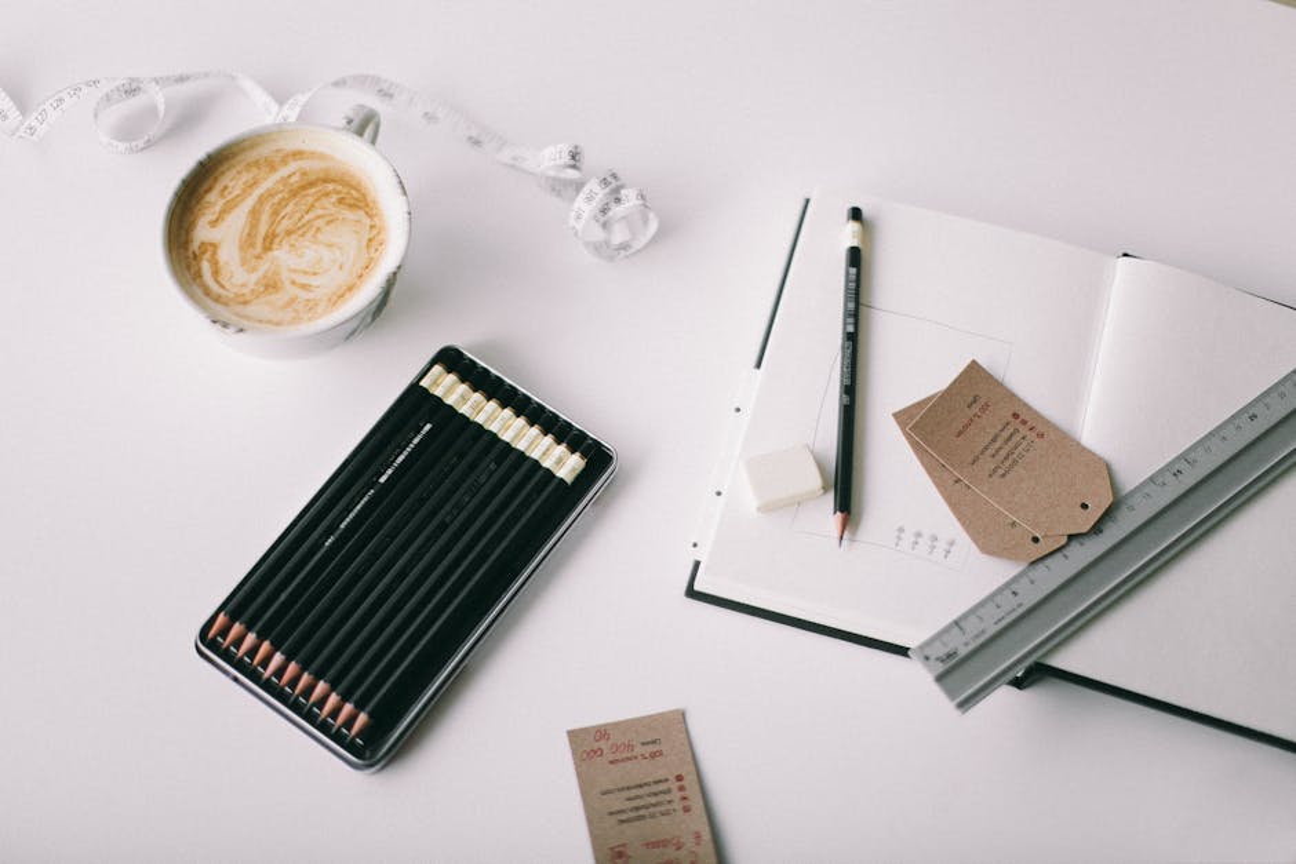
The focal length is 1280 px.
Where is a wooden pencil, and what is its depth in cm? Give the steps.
Pixel: (437, 557)
Endpoints: (321, 717), (548, 416)
Span in the image = √((548 − 321)² + (717 − 416)²) = 377 px
Real span ≈ 17.4 cm
Depth = focal length × real span ÷ span in the image = 1280 × 17.4 ÷ 377 = 59.1 cm
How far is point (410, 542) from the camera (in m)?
0.594
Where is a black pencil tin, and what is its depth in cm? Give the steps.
Pixel: (406, 557)
Endpoints: (273, 706), (542, 404)
Span in the image = √((542 − 273)² + (706 − 404)²) = 404 px
Real span ≈ 18.7 cm
Depth = focal length × real span ÷ span in the image = 1280 × 18.7 ÷ 404 = 59.2 cm
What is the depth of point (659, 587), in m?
0.611
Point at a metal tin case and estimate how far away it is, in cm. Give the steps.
Pixel: (439, 652)
Endpoints: (281, 714), (579, 429)
Span in the image = √((579 − 281)² + (714 − 429)²) = 412 px
Real span ≈ 18.7 cm
Depth = focal length × real span ÷ span in the image = 1280 × 18.7 ÷ 412 = 58.1 cm
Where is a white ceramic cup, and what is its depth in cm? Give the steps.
Pixel: (361, 295)
Endpoints: (237, 347), (378, 119)
Span in the image = √((378 − 237)² + (347 − 119)²) = 268 px
Real span ≈ 12.6 cm
Depth = focal length × real span ÷ span in the image = 1280 × 12.6 ÷ 268 = 60.2 cm
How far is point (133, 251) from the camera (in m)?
0.657
